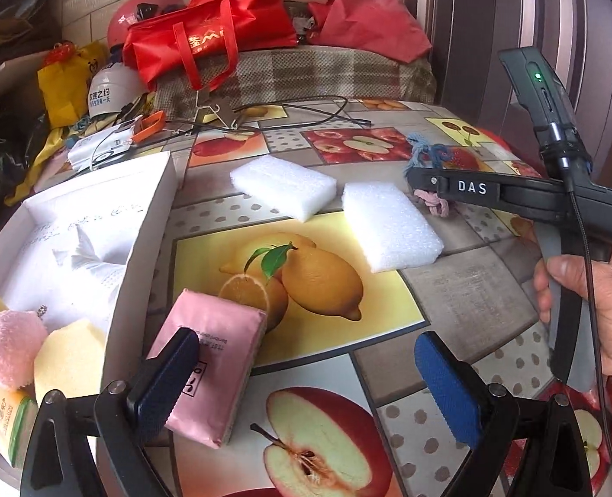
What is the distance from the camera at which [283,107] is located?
458 mm

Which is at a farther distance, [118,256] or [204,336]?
[118,256]

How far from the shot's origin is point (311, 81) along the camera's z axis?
557 mm

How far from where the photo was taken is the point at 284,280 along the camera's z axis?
173mm

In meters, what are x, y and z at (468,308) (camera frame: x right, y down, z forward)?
(0.112, 0.040, 0.156)

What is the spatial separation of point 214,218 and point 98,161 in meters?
0.295

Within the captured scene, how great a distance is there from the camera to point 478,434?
0.162 ft

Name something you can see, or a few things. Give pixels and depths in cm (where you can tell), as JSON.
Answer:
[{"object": "yellow sponge", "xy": [68, 361]}, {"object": "white box", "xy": [89, 238]}, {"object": "pink pompom", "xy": [8, 352]}, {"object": "pink tissue pack", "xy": [213, 346], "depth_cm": 10.9}]

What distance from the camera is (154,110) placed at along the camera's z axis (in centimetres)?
50.5

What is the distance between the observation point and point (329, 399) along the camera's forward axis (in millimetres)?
117

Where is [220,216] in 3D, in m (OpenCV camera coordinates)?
(-0.073, -0.028, 0.221)

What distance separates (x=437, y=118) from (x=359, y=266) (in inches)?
17.67

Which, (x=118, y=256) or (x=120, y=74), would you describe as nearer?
(x=118, y=256)

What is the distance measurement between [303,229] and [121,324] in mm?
147

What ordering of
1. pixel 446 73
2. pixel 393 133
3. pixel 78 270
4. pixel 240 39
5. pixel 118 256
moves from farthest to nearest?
pixel 446 73 → pixel 240 39 → pixel 393 133 → pixel 118 256 → pixel 78 270

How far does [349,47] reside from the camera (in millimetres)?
522

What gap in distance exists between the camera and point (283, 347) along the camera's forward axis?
139 millimetres

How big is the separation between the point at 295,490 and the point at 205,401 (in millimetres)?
59
